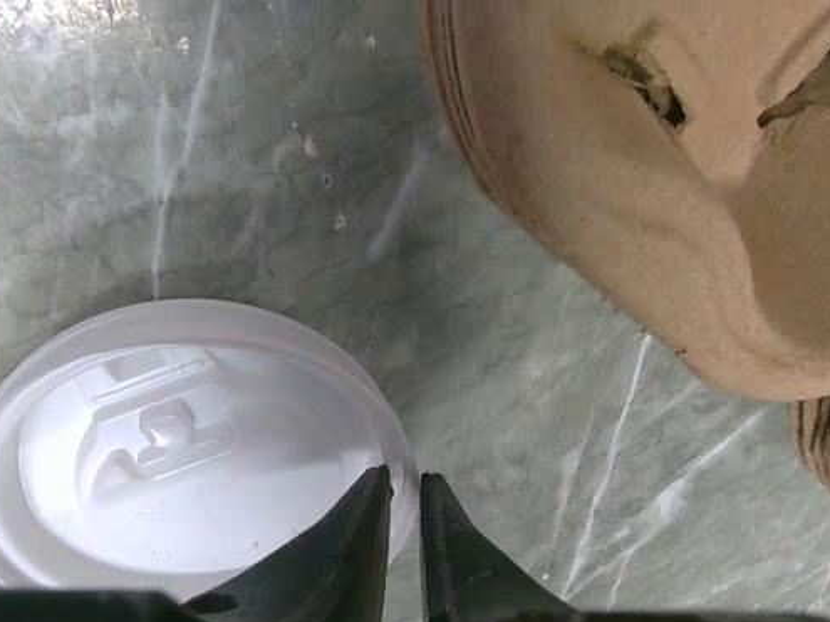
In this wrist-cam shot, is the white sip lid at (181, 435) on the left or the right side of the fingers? left
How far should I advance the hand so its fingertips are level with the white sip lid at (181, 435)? 1.1cm
